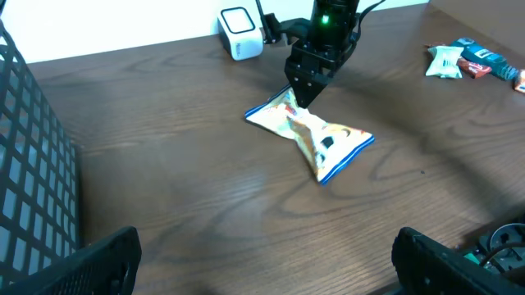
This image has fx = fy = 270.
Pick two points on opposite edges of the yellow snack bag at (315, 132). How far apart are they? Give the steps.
Physical span ≈ 20.5 cm
Opposite edges: (274, 97), (349, 161)
Span in pixels = √((349 − 274)² + (161 − 97)²) = 99 px
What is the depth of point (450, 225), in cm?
43.4
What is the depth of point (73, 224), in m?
0.354
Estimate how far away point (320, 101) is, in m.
0.606
